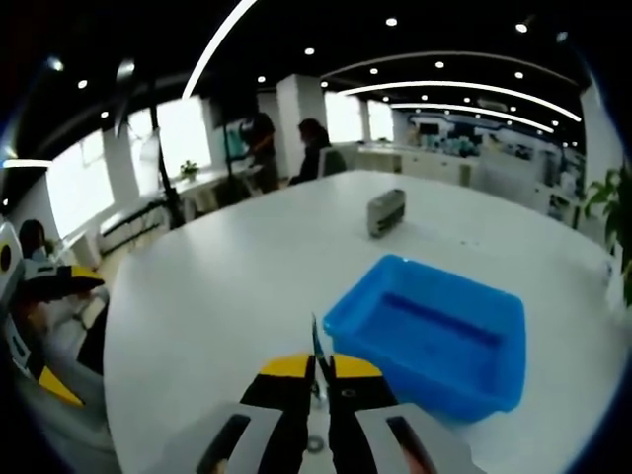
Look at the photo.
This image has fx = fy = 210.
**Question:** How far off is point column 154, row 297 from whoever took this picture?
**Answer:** 271 millimeters

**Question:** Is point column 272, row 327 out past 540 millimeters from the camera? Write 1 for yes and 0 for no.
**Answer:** 0

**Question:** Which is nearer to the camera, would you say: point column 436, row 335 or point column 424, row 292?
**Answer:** Point column 436, row 335

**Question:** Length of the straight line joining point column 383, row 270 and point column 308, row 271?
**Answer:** 122 millimeters

